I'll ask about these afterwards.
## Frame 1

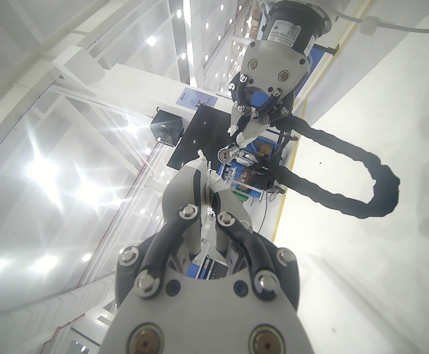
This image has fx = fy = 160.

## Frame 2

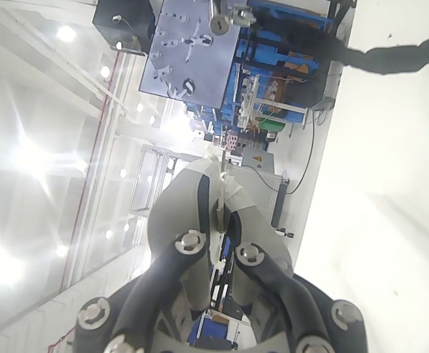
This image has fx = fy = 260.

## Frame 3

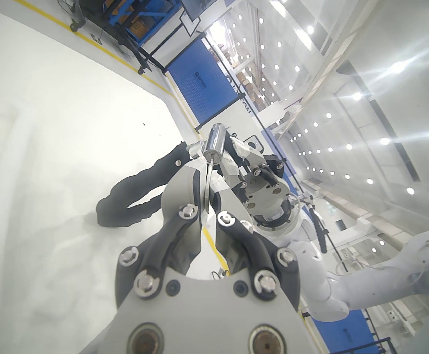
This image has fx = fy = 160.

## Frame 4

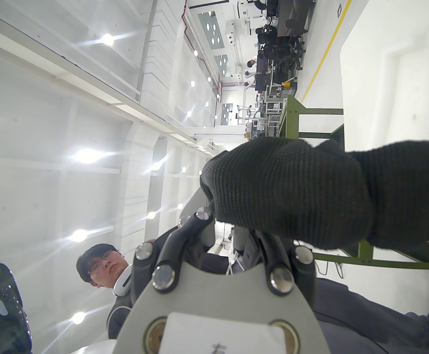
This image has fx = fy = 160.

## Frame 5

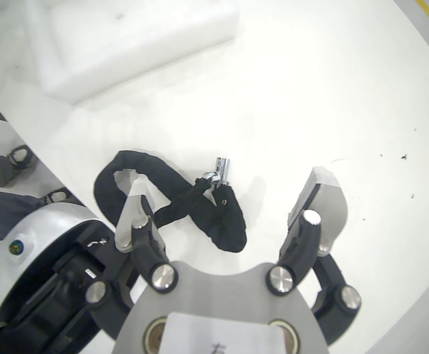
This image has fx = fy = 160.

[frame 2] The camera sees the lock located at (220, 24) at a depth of 0.8 ft.
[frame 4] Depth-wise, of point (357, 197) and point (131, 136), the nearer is point (357, 197).
